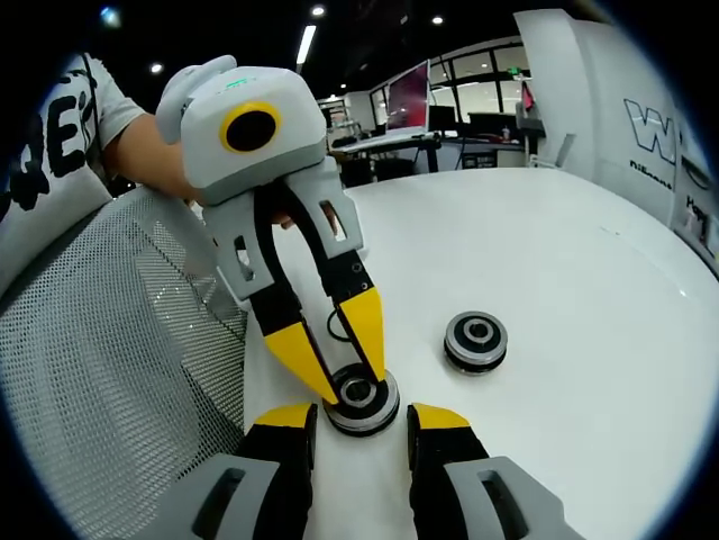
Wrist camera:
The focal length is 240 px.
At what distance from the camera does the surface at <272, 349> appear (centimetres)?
10.8 cm

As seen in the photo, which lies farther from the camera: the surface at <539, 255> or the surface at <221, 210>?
the surface at <539, 255>

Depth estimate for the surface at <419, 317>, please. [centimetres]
18.1 cm

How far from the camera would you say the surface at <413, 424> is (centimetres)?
8.9 cm

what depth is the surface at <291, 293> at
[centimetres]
11.7 cm

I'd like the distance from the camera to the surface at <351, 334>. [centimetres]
12.2 cm

